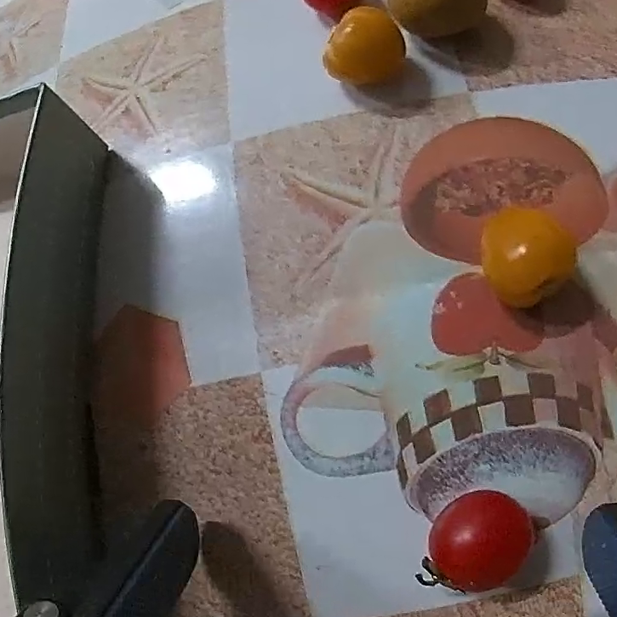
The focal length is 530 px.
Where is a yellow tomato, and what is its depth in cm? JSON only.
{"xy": [527, 256], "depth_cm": 10.5}
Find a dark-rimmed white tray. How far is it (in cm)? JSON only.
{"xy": [50, 309], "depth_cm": 10.7}
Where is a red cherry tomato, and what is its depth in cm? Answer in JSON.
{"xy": [481, 539], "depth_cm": 10.0}
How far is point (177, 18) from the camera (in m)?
0.14
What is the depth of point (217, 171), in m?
0.13
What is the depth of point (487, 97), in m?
0.13
